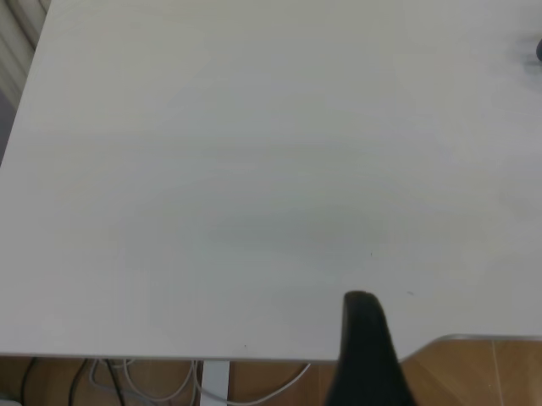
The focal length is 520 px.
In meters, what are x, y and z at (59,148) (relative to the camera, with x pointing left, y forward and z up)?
(0.234, 0.563, 0.066)

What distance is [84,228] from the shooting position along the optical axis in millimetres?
521

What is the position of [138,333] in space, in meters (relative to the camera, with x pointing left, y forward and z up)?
(0.126, 0.475, -0.114)

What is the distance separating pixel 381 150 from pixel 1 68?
0.477m

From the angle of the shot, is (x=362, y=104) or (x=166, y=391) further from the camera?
(x=166, y=391)

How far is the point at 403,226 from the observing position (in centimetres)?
50.6

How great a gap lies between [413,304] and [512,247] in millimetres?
111

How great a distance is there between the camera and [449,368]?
1.515 meters

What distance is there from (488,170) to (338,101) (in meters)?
0.171

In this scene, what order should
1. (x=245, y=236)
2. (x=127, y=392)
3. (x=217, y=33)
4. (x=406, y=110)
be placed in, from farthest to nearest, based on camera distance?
1. (x=127, y=392)
2. (x=217, y=33)
3. (x=406, y=110)
4. (x=245, y=236)

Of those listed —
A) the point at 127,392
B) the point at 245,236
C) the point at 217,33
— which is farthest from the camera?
the point at 127,392

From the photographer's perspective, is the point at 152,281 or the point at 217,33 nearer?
the point at 152,281

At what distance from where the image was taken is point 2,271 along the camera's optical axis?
0.507m

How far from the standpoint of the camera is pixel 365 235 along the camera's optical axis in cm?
50.4

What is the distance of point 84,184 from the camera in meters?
0.543

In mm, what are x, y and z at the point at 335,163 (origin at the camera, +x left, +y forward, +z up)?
(-61, 539, 47)

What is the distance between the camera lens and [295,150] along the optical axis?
548mm

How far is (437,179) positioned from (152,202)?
0.289 m

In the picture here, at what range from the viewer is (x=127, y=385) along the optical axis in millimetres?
1624

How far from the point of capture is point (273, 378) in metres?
1.666

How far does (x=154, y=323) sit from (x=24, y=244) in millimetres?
159

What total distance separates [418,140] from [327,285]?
0.186 metres

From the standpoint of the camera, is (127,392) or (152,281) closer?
(152,281)
